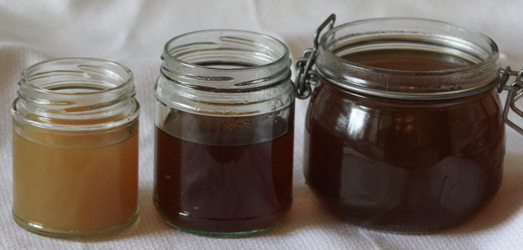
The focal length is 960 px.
Tell me how wide the glass jar seen at (224, 133) is.
A: 15.4 cm
B: 7.2 cm
-> B
Longest side of the jar lip seen at (415, 74) — how long?
A: 9.4 cm
B: 19.7 cm
-> A
The glass jar seen at (224, 133), length end to end?
A: 11.0 cm
B: 16.8 cm
-> A
